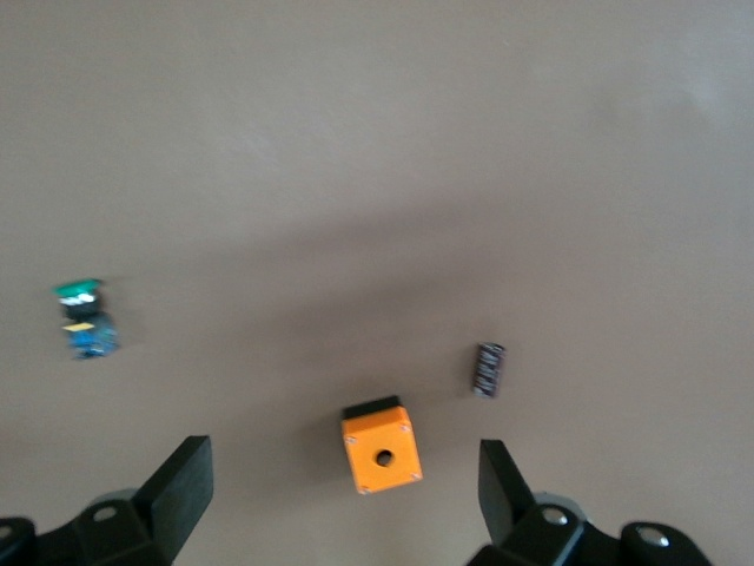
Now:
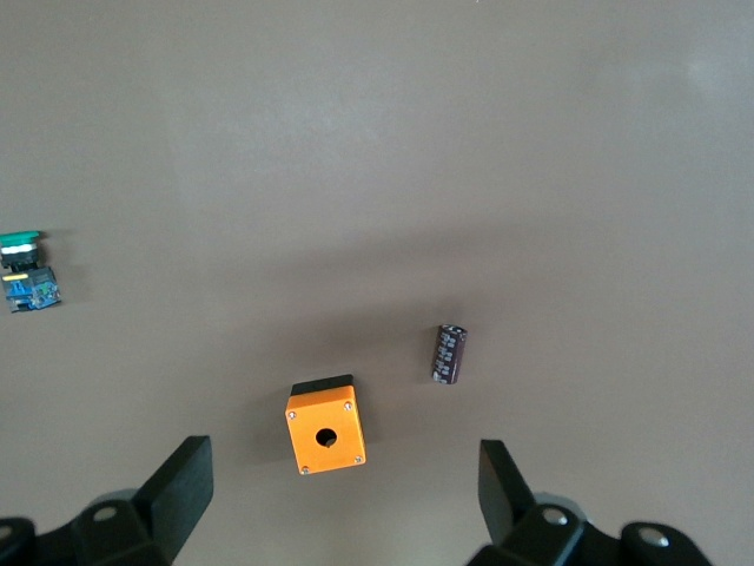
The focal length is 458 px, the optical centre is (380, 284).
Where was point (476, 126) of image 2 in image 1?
[508, 159]
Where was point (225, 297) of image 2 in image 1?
[278, 331]
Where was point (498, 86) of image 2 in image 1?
[527, 121]
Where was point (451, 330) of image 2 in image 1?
[491, 349]
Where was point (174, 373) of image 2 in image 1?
[231, 405]
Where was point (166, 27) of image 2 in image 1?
[216, 80]
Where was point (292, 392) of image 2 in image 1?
[344, 415]
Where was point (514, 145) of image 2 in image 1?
[543, 174]
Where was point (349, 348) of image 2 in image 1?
[395, 370]
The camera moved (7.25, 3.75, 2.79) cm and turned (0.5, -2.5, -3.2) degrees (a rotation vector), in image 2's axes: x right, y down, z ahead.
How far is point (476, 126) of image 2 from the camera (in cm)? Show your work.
Match in image 1: (508, 159)
Lens distortion: small
Without the rotation = (508, 159) rotated by (-0.5, 2.5, 3.2) degrees = (536, 170)
Parallax in x = 536 − 476 = 60 px
Pixels from centre = 536 − 380 = 156 px
Depth = (focal length × move right − pixels from centre × move ahead) / parallax = (458 × 7.25 − 156 × 2.79) / 60 = (3320.5 − 435.24) / 60 = 2885.26 / 60 = 48.1 cm
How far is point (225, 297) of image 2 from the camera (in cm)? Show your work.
Match in image 1: (278, 331)
Lens distortion: small
Without the rotation = (278, 331) rotated by (-0.5, 2.5, 3.2) degrees = (296, 329)
Parallax in x = 296 − 225 = 71 px
Pixels from centre = 296 − 380 = -84 px
Depth = (focal length × move right − pixels from centre × move ahead) / parallax = (458 × 7.25 − (-84) × 2.79) / 71 = (3320.5 − (-234.36)) / 71 = 3554.86 / 71 = 50.1 cm
